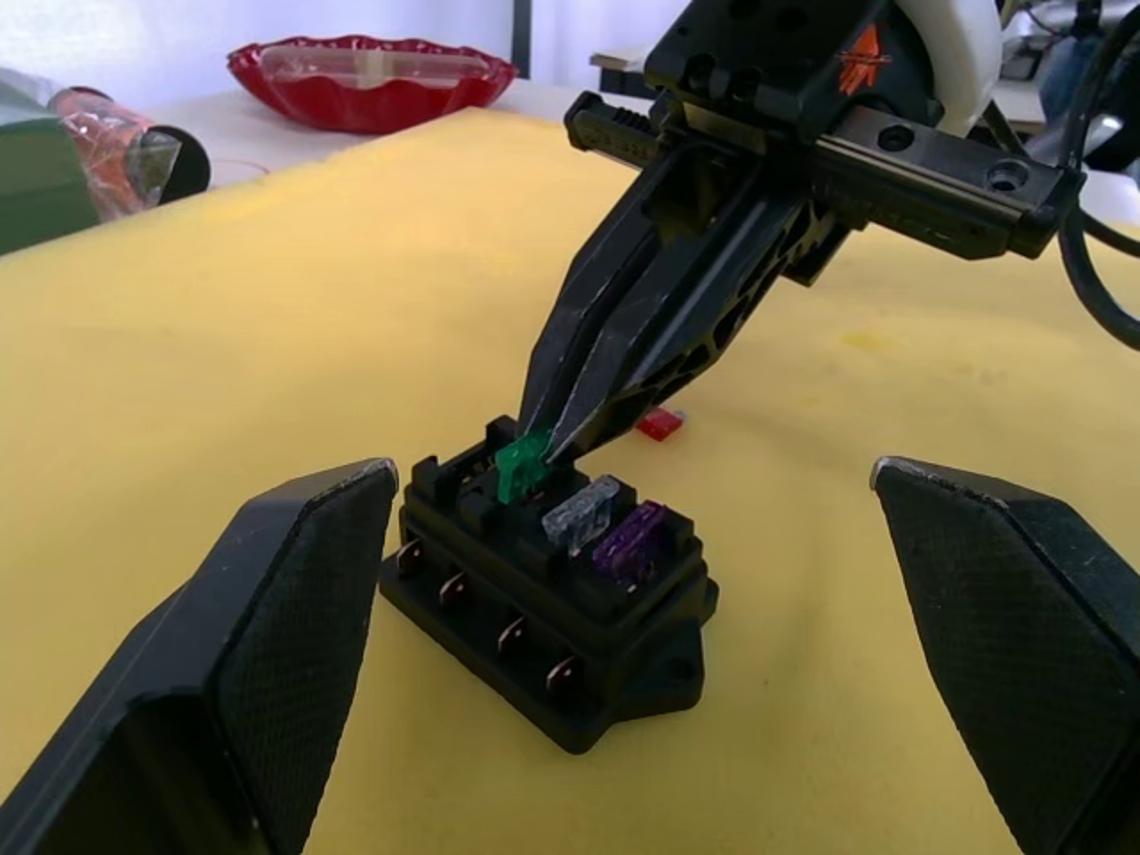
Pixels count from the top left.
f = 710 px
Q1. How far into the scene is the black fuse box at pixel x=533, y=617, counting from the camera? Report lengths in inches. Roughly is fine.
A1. 6 in

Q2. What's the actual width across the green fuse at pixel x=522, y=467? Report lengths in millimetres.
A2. 11 mm

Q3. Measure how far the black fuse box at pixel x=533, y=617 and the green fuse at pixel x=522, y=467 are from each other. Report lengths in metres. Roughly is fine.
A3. 0.03 m

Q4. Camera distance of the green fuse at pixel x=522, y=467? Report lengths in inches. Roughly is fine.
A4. 6 in

